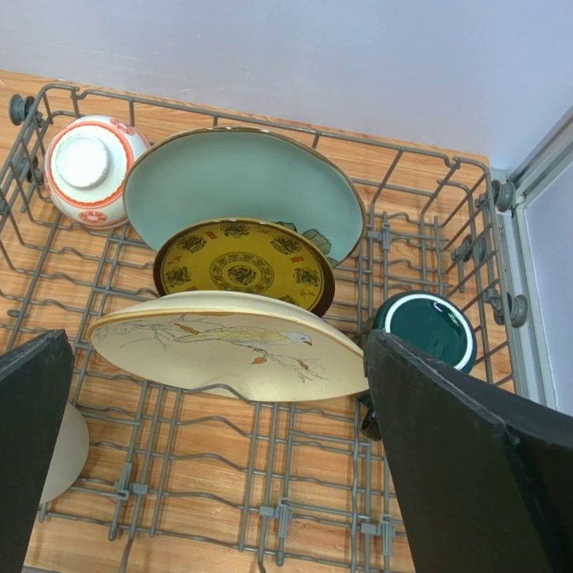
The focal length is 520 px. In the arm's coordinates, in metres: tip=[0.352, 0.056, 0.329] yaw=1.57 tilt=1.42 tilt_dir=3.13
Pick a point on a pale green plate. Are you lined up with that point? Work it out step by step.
Pale green plate: pixel (232, 179)
Going straight down, the gripper lands at: (183, 500)
Error right in the image ≈ 0.024 m
Error up in the image ≈ 0.211 m
Image right, in the arm's axes = (cos(yaw), sin(yaw)) = (cos(1.57), sin(1.57)) = (0.001, 1.000)
Image up, in the arm's axes = (-sin(yaw), cos(yaw)) = (-1.000, 0.001)
Move = error right × image right + error up × image up = 0.024 × (0.001, 1.000) + 0.211 × (-1.000, 0.001) = (-0.211, 0.024) m
Target = tip + move = (0.352, 0.056) + (-0.211, 0.024) = (0.141, 0.080) m
Distance to move = √((-0.211)² + 0.024²) = 0.212 m
Lined up (within 0.02 m)? 0.212 ≥ 0.02, so no
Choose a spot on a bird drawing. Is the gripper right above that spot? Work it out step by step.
Bird drawing: pixel (262, 337)
Going straight down, the gripper lands at: (183, 500)
Error right in the image ≈ 0.046 m
Error up in the image ≈ 0.089 m
Image right, in the arm's axes = (cos(yaw), sin(yaw)) = (cos(1.57), sin(1.57)) = (0.001, 1.000)
Image up, in the arm's axes = (-sin(yaw), cos(yaw)) = (-1.000, 0.001)
Move = error right × image right + error up × image up = 0.046 × (0.001, 1.000) + 0.089 × (-1.000, 0.001) = (-0.089, 0.046) m
Target = tip + move = (0.352, 0.056) + (-0.089, 0.046) = (0.263, 0.102) m
Distance to move = √((-0.089)² + 0.046²) = 0.100 m
Lined up (within 0.02 m)? 0.100 ≥ 0.02, so no
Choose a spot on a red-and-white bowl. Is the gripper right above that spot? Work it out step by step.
Red-and-white bowl: pixel (87, 167)
Going straight down, the gripper lands at: (183, 500)
Error right in the image ≈ -0.101 m
Error up in the image ≈ 0.268 m
Image right, in the arm's axes = (cos(yaw), sin(yaw)) = (cos(1.57), sin(1.57)) = (0.001, 1.000)
Image up, in the arm's axes = (-sin(yaw), cos(yaw)) = (-1.000, 0.001)
Move = error right × image right + error up × image up = -0.101 × (0.001, 1.000) + 0.268 × (-1.000, 0.001) = (-0.268, -0.101) m
Target = tip + move = (0.352, 0.056) + (-0.268, -0.101) = (0.084, -0.045) m
Distance to move = √((-0.268)² + (-0.101)²) = 0.286 m
Lined up (within 0.02 m)? 0.286 ≥ 0.02, so no
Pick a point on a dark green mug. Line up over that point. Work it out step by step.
Dark green mug: pixel (426, 329)
Going straight down, the gripper lands at: (183, 500)
Error right in the image ≈ 0.179 m
Error up in the image ≈ 0.112 m
Image right, in the arm's axes = (cos(yaw), sin(yaw)) = (cos(1.57), sin(1.57)) = (0.001, 1.000)
Image up, in the arm's axes = (-sin(yaw), cos(yaw)) = (-1.000, 0.001)
Move = error right × image right + error up × image up = 0.179 × (0.001, 1.000) + 0.112 × (-1.000, 0.001) = (-0.112, 0.179) m
Target = tip + move = (0.352, 0.056) + (-0.112, 0.179) = (0.240, 0.235) m
Distance to move = √((-0.112)² + 0.179²) = 0.211 m
Lined up before moving (within 0.02 m)? 0.211 ≥ 0.02, so no
